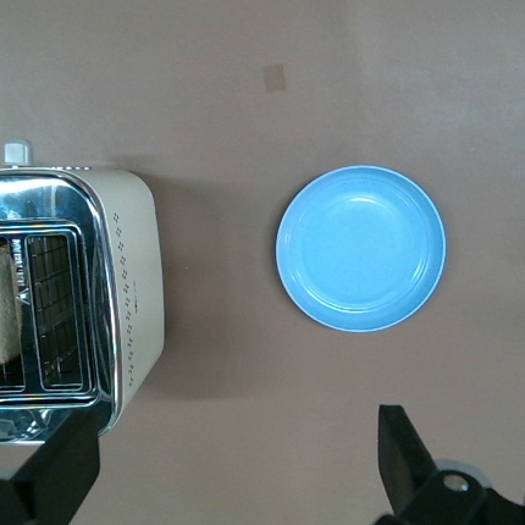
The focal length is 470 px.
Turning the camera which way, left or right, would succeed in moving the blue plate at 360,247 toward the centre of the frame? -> right
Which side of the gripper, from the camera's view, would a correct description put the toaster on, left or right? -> left
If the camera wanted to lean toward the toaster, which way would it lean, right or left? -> left
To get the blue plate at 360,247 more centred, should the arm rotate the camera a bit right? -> yes
